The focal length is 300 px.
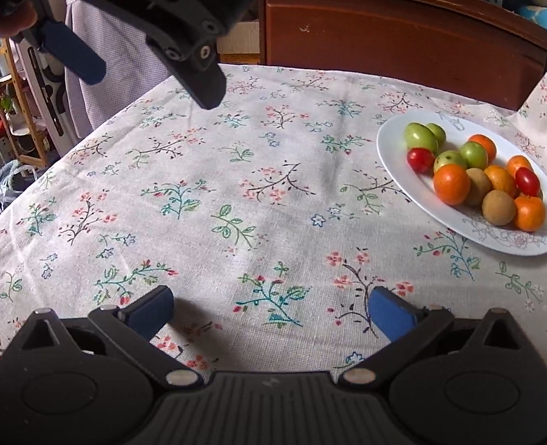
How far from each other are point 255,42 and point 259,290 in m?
0.535

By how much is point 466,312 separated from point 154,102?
398 mm

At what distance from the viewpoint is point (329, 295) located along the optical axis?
0.525ft

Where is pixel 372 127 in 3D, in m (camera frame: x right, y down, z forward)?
(0.106, -0.100, 0.299)

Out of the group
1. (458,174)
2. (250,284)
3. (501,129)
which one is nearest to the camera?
(250,284)

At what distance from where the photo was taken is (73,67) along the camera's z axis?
13.4cm

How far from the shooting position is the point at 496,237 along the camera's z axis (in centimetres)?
17.2

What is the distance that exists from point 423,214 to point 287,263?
109mm

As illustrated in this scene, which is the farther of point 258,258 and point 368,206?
point 368,206

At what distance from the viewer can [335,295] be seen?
0.160 metres

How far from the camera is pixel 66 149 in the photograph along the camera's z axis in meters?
0.727

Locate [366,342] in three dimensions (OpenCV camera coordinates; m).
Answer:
(0.047, 0.061, 0.138)

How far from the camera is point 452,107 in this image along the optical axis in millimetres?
351

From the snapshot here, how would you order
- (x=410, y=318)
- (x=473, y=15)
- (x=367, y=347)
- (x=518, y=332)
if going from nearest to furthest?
(x=518, y=332) → (x=410, y=318) → (x=367, y=347) → (x=473, y=15)

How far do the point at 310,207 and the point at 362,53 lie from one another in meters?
0.299

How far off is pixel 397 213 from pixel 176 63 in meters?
0.175

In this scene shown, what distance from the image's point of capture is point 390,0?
29.8cm

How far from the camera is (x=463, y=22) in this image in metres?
0.278

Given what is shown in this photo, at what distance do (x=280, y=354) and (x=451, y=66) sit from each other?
427mm

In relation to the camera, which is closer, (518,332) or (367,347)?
(518,332)

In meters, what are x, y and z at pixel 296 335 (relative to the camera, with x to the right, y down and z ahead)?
(0.012, 0.056, 0.142)

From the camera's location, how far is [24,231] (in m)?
0.186

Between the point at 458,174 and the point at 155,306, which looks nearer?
the point at 155,306
